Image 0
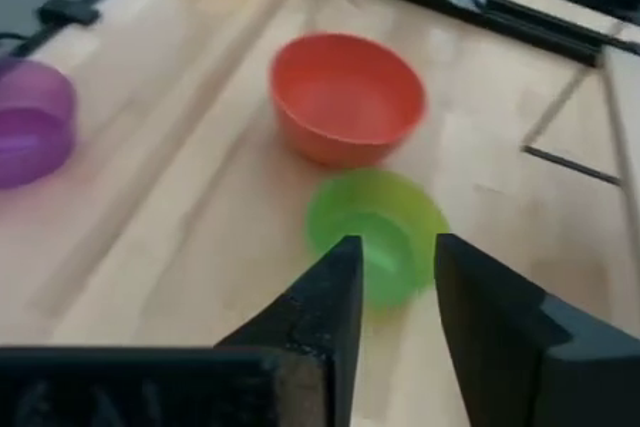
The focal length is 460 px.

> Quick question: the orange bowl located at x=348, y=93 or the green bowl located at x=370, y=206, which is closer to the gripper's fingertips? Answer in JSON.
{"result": "green bowl"}
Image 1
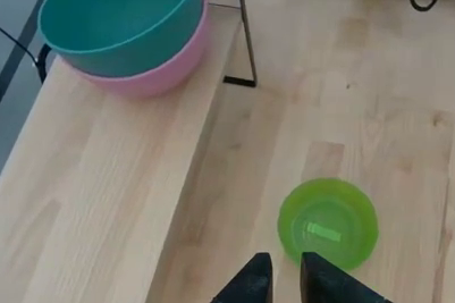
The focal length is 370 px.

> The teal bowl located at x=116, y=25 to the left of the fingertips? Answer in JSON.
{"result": true}
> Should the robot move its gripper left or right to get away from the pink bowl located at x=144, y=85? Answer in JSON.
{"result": "right"}
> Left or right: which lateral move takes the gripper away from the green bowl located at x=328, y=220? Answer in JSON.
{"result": "left"}
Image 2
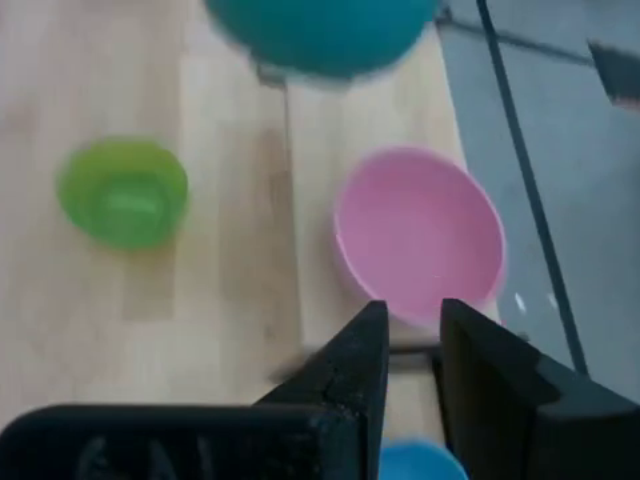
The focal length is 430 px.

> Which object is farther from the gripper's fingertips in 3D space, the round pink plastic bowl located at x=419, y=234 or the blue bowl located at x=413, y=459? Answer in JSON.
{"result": "blue bowl"}
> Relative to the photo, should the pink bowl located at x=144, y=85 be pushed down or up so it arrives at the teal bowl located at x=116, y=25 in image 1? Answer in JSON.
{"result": "up"}
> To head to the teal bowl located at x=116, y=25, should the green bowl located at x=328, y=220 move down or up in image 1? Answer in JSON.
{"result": "up"}
